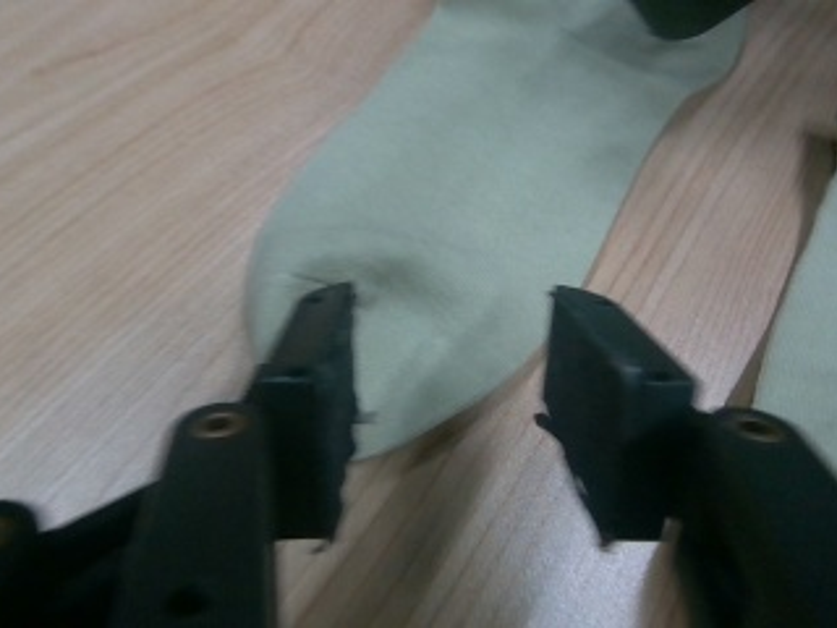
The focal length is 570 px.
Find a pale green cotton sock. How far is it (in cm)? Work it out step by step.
Position in the image: (448, 208)
Endpoints: (369, 100), (587, 263)
Size in the image = √((587 - 369)² + (263 - 100)²) = 272 px
True size ≈ 7.7 cm
Depth = focal length × true size / size in the image = 570 × 7.7 / 272 = 16.1 cm
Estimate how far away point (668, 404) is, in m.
0.073
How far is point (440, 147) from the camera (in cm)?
15.9
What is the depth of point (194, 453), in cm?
6.6
